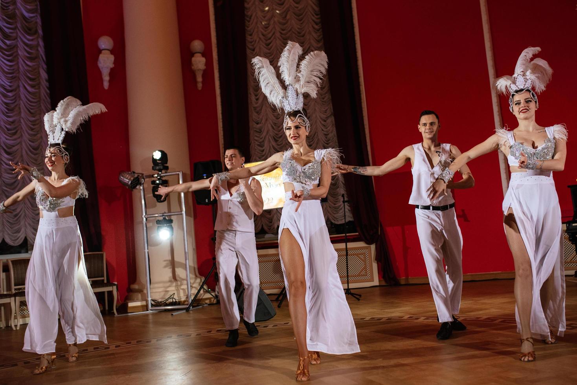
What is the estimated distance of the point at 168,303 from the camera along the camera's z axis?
7.66 meters

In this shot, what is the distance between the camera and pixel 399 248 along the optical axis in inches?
335

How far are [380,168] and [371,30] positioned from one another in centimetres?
504

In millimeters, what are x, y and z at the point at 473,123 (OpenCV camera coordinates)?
(2887, -1077, 8227)

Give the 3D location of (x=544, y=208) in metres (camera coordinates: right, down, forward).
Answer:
(1.72, 0.11, 3.54)

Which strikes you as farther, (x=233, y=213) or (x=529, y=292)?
(x=233, y=213)

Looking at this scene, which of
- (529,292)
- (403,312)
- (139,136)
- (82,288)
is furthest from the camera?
(139,136)

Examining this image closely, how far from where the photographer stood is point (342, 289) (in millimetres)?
3586

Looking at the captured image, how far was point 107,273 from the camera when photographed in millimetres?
7969

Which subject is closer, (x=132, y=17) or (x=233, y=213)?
(x=233, y=213)

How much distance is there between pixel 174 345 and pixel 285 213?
6.32 feet

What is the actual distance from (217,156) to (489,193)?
4369 mm

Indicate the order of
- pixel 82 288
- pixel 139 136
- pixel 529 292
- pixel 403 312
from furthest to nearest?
1. pixel 139 136
2. pixel 403 312
3. pixel 82 288
4. pixel 529 292

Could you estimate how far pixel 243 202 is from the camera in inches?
195

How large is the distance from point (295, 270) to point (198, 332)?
233cm

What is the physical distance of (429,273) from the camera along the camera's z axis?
429 centimetres

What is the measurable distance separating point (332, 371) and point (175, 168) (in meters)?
5.26

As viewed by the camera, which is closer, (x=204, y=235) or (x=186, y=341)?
(x=186, y=341)

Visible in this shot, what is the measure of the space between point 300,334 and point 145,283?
16.7ft

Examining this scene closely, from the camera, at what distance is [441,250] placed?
4371 millimetres

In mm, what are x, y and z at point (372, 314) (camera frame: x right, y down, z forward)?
(901, 1310, 5656)

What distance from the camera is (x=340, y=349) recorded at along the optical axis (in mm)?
3498

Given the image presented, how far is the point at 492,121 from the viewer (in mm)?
8172
